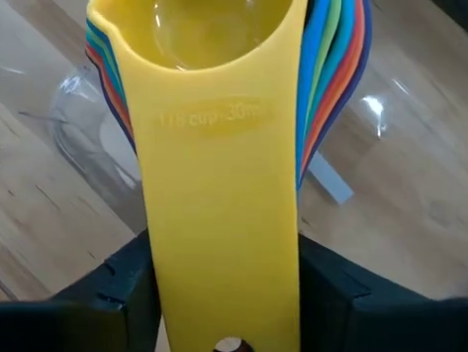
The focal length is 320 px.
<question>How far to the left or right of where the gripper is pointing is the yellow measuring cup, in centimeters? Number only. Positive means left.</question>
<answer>+0.7</answer>
